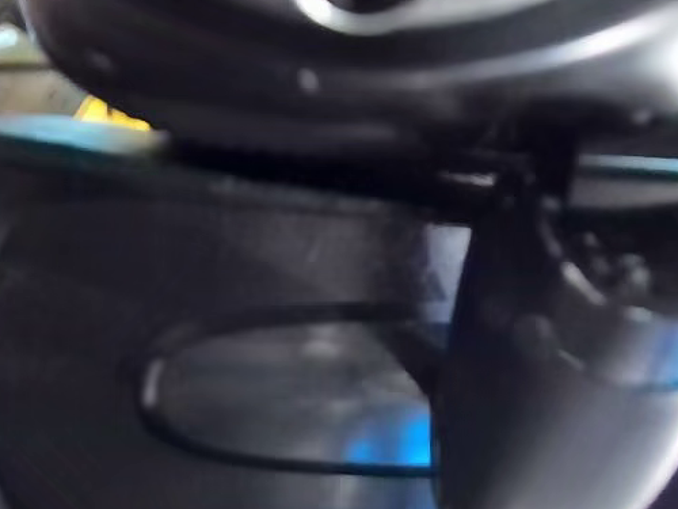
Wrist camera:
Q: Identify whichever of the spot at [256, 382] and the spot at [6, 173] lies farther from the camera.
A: spot at [256, 382]
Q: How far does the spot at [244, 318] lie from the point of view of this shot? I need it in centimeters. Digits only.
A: 8.8
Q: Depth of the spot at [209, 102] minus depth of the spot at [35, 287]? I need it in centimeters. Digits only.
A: -2.9
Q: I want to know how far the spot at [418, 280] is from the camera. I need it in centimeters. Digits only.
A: 8.4
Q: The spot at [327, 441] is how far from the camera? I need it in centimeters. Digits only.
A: 10.4
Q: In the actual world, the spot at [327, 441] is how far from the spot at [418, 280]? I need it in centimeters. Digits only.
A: 5.1
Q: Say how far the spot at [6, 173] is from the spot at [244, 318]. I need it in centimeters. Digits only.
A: 4.5
